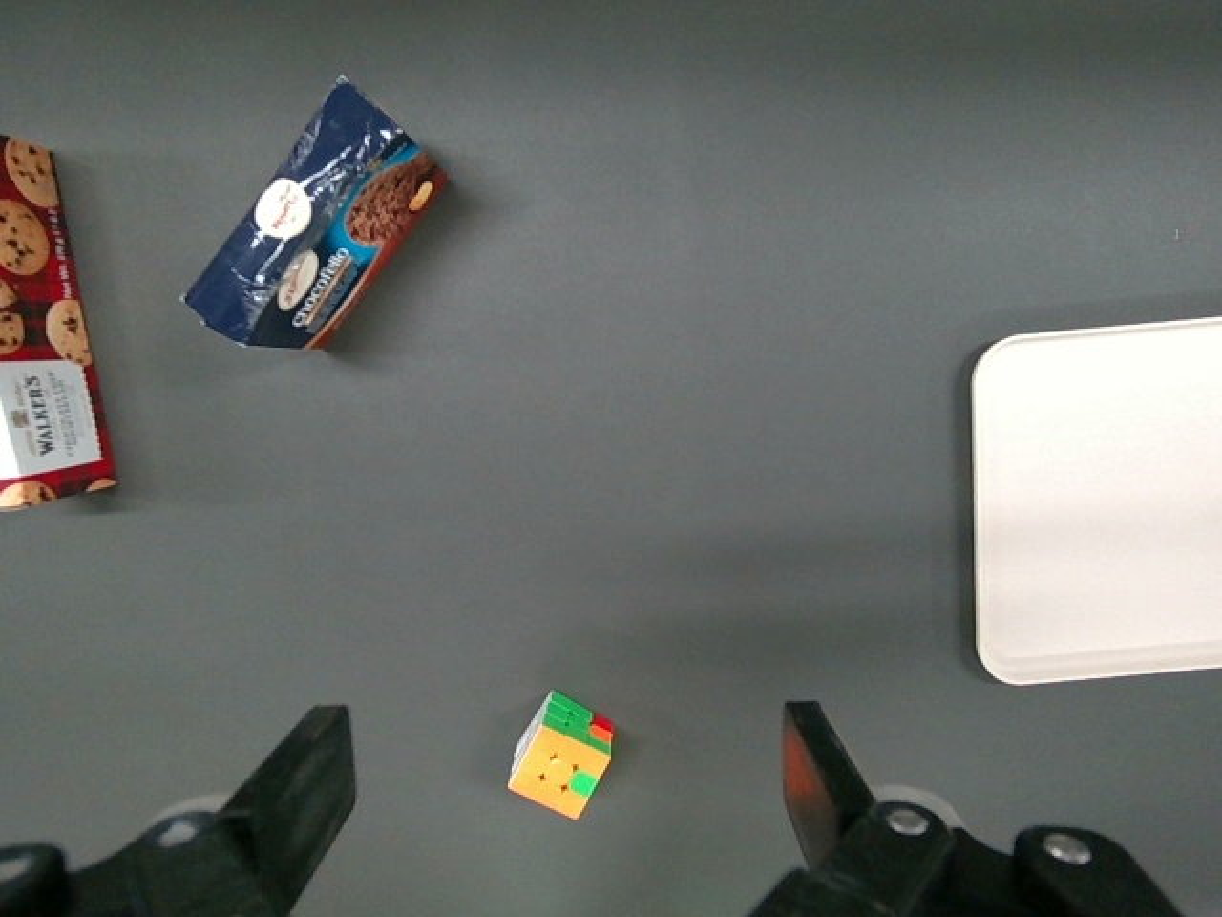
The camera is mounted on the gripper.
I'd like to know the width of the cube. roughly 2.5 in
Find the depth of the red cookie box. Around 19.4 in.
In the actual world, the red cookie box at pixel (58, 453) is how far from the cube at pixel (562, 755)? That's roughly 15.7 in.
